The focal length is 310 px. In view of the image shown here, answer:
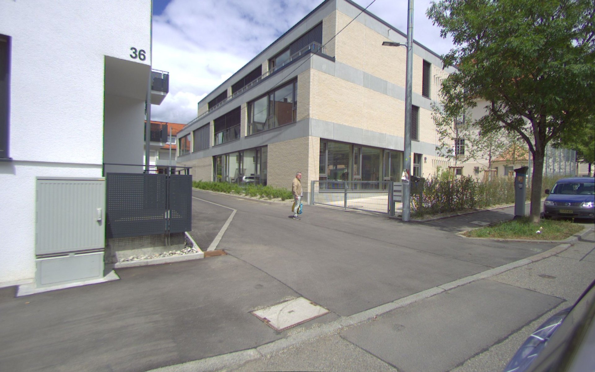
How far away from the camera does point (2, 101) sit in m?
4.15

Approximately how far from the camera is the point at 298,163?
1748 cm

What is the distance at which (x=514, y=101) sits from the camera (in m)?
11.1

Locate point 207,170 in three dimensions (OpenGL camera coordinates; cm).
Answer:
(-916, 123, -3270)

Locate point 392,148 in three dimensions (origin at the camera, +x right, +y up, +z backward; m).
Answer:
(7.14, 2.32, -22.10)

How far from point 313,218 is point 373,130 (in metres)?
11.2

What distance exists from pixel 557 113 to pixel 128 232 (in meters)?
12.7

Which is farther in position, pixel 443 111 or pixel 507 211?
pixel 443 111

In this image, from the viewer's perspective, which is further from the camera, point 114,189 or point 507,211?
point 507,211

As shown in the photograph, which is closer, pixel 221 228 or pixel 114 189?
pixel 114 189

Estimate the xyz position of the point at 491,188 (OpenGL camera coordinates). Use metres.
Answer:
(10.00, -0.29, -15.54)

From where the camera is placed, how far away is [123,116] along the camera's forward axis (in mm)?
7150

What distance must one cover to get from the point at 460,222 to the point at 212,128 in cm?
2615

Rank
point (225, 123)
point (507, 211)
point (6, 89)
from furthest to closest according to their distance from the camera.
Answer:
point (225, 123) → point (507, 211) → point (6, 89)

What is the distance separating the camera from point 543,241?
757 centimetres

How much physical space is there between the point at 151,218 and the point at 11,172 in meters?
1.92

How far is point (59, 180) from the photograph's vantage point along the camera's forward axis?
4029 millimetres

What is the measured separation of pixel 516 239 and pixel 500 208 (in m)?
8.27

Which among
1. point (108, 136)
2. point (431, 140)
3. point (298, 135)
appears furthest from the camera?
point (431, 140)

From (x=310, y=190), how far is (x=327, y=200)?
4.80 ft

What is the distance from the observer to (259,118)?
25256 millimetres

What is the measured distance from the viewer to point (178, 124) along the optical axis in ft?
200

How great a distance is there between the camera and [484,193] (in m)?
15.0
